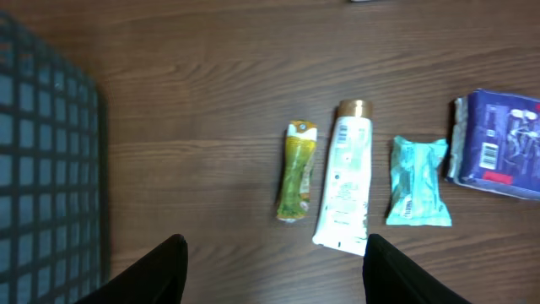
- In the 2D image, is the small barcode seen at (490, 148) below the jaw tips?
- no
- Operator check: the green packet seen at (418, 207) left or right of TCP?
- right
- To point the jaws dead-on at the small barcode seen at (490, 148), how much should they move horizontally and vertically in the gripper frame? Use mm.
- right: 288 mm; down: 79 mm
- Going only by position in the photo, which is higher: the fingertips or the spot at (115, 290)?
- the fingertips
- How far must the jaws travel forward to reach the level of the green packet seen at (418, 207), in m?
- 0.239 m
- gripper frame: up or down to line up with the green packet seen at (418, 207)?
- down
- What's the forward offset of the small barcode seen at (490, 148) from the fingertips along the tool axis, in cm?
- 25.2 cm
